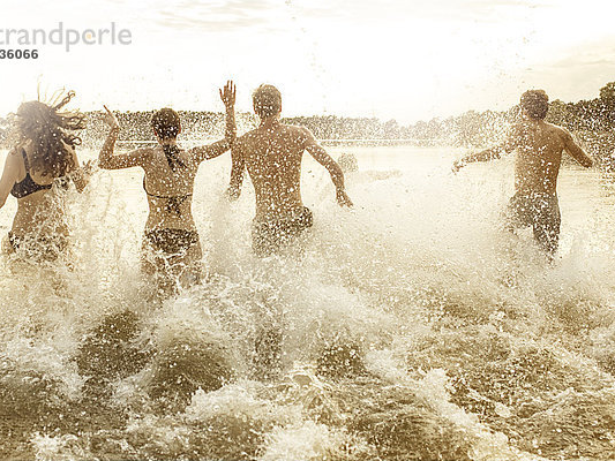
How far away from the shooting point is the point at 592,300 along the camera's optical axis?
624 centimetres

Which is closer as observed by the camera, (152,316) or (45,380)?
(45,380)

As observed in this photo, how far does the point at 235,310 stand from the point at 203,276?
23.6 inches

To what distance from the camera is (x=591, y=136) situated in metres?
36.3

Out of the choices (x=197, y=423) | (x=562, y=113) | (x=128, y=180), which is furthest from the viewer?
(x=562, y=113)

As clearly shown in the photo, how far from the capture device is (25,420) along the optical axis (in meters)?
3.70

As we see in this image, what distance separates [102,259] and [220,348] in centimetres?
235

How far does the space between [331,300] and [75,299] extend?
2.44 m

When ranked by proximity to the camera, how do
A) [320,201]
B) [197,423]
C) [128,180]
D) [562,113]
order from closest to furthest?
1. [197,423]
2. [320,201]
3. [128,180]
4. [562,113]

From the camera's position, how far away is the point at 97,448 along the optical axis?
3.35 metres

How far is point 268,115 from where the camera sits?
5547 mm

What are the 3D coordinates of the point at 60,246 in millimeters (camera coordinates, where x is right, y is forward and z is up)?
(-2279, 5209, -144)

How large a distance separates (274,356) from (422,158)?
21424mm

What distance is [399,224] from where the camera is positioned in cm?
777

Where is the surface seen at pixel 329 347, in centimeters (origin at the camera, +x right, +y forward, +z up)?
(19, 478, -99)

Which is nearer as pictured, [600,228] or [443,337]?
[443,337]

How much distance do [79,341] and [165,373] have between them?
3.93ft

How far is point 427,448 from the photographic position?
339 centimetres

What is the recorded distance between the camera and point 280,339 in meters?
4.87

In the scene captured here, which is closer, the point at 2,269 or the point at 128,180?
the point at 2,269

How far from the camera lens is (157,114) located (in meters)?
5.01

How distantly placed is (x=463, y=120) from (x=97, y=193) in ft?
27.0

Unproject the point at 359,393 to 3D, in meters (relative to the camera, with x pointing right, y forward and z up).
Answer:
(0.37, 4.02, -1.16)
